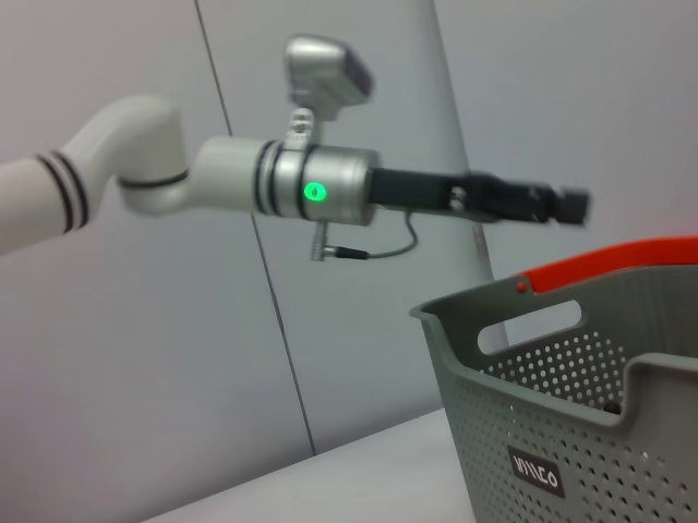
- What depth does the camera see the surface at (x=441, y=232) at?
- Approximately 91.2 cm
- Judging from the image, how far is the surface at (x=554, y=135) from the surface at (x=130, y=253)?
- Approximately 51.1 cm
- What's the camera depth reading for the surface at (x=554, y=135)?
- Approximately 73.8 cm
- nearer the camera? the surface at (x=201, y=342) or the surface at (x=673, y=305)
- The surface at (x=673, y=305)
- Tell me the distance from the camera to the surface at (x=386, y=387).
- Approximately 89.6 cm
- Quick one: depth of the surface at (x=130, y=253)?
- Approximately 79.5 cm
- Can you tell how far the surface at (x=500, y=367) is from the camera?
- Approximately 60.6 cm
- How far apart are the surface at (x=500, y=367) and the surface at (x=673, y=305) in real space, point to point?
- Approximately 16.6 cm
